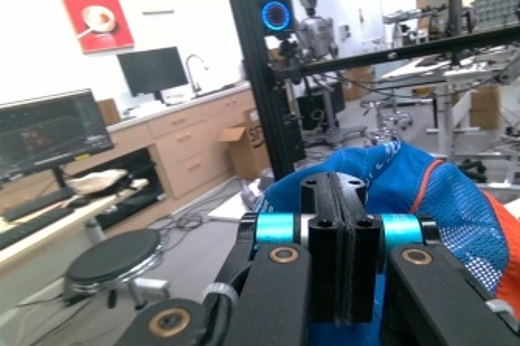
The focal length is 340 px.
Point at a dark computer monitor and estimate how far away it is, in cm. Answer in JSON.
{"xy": [39, 132], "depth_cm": 156.1}
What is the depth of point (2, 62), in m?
2.43
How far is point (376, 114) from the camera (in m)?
3.49
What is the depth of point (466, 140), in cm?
296.8
